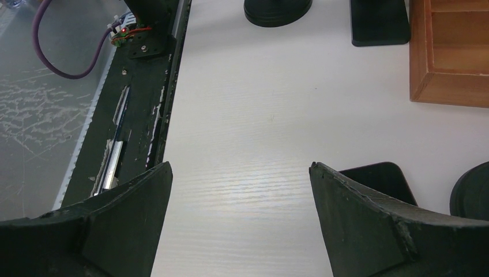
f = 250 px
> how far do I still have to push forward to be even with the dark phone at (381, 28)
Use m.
0.246 metres
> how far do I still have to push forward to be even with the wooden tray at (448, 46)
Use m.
0.196 metres
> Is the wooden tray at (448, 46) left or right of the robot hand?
Right
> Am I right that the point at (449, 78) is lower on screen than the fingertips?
No
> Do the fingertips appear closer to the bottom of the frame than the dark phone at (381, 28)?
Yes
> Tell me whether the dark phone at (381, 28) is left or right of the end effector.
Right
